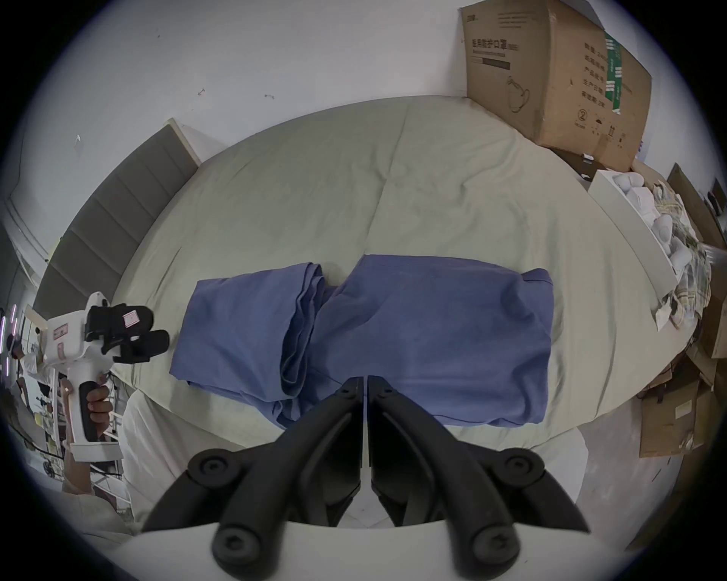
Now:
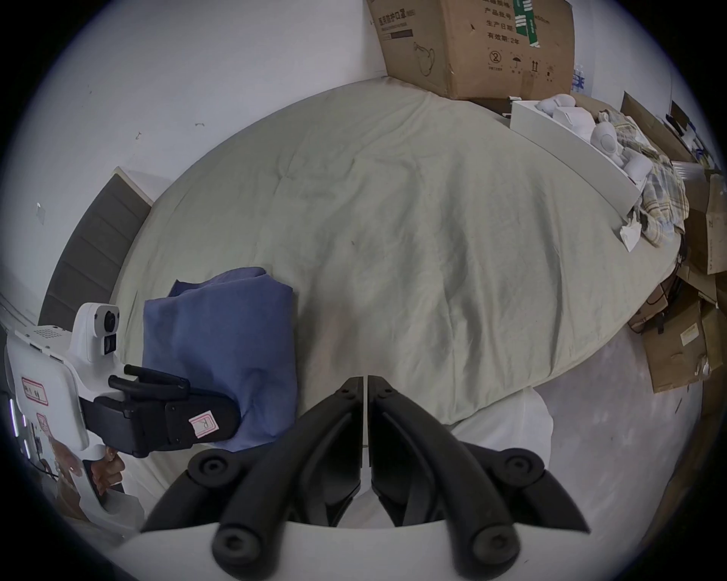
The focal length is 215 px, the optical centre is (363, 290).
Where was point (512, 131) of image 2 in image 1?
[589, 196]
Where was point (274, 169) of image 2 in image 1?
[371, 167]
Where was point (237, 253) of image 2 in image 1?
[335, 250]
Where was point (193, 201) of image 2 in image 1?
[261, 173]
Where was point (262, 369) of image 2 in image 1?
hidden
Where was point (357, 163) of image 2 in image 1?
[467, 192]
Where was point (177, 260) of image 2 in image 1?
[242, 233]
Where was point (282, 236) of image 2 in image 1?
[396, 247]
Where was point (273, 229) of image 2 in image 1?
[384, 236]
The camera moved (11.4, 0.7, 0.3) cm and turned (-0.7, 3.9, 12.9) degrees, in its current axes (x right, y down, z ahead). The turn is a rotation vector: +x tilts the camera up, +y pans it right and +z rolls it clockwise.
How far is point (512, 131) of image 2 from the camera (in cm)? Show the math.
Match in image 1: (589, 196)
Lens distortion: too large to triangulate
Estimated depth ≈ 27.2 cm
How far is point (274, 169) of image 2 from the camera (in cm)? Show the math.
Match in image 1: (371, 167)
Lens distortion: too large to triangulate
Estimated depth ≈ 36.0 cm
